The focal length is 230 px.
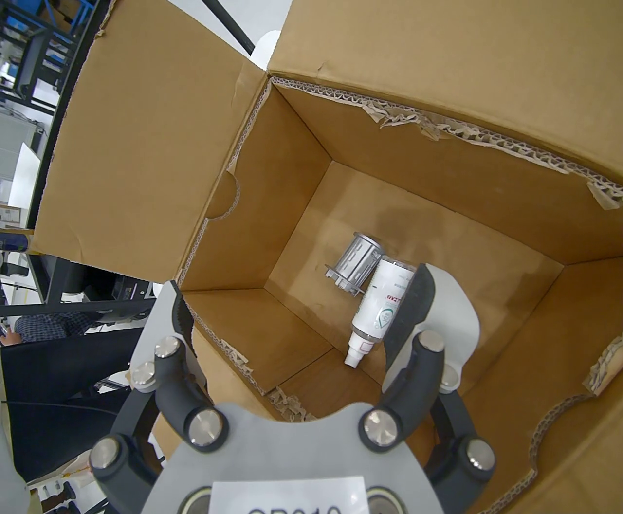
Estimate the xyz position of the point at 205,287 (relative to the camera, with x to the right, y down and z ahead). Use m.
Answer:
(-0.119, 0.040, 0.275)

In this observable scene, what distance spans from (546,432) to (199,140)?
0.314 meters

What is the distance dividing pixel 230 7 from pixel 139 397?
6.645ft

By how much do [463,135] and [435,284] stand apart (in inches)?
4.08

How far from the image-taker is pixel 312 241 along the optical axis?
34.1cm

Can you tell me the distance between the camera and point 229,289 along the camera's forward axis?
31.3 cm

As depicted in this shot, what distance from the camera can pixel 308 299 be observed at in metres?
0.336

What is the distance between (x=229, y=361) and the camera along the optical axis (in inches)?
8.00

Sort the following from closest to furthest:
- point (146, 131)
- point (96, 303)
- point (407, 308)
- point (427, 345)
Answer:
point (427, 345), point (407, 308), point (146, 131), point (96, 303)

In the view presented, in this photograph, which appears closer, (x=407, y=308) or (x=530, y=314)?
(x=407, y=308)

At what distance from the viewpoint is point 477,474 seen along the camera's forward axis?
5.6cm

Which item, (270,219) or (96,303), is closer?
(270,219)

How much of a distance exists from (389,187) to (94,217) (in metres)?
0.304

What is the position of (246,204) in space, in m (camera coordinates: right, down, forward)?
(-0.066, -0.054, 0.255)

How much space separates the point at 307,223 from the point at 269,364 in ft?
0.644

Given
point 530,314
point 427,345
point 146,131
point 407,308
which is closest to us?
point 427,345

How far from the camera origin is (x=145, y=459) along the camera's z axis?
0.061 m

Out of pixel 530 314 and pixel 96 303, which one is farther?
pixel 96 303

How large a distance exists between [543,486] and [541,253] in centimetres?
20.1

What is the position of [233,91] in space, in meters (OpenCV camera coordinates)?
(-0.062, -0.139, 0.194)

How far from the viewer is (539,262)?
0.219 meters

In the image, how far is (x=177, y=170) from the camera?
0.200 m

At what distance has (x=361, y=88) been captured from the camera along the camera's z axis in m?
0.153
